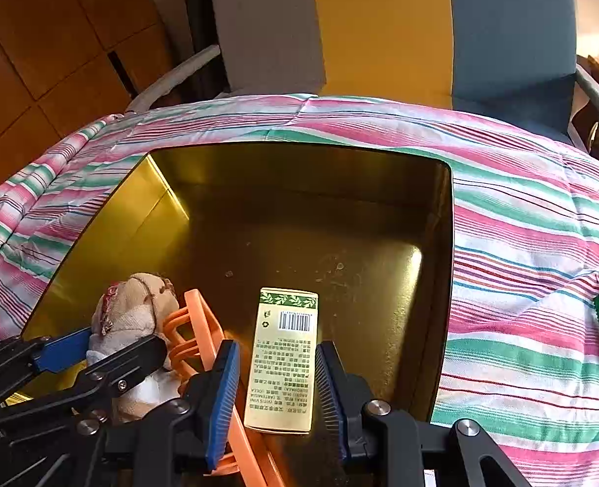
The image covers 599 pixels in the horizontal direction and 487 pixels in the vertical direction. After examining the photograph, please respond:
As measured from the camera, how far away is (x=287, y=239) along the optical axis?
232mm

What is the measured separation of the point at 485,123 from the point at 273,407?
0.36 meters

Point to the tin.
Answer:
[443,269]

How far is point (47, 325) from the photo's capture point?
7.21 inches

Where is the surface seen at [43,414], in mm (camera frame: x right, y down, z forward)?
(-92, 60, 67)

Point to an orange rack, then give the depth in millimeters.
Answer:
(208,336), 127 millimeters

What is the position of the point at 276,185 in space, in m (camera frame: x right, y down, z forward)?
(-0.020, -0.050, 0.260)

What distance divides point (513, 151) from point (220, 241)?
1.026ft

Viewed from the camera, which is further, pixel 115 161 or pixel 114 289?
pixel 115 161

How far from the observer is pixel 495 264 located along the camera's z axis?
18.9 centimetres

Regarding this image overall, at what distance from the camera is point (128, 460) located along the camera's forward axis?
0.05 meters

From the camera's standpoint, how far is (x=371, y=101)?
1.155ft

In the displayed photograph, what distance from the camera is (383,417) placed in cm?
7.2

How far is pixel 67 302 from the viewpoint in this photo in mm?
204

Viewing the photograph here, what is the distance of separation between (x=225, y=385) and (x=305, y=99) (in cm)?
38.5

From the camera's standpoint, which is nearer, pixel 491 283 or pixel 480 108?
pixel 491 283

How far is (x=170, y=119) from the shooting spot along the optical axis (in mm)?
452

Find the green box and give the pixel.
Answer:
[283, 363]

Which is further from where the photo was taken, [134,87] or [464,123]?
[134,87]

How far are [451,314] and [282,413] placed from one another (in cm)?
12.0
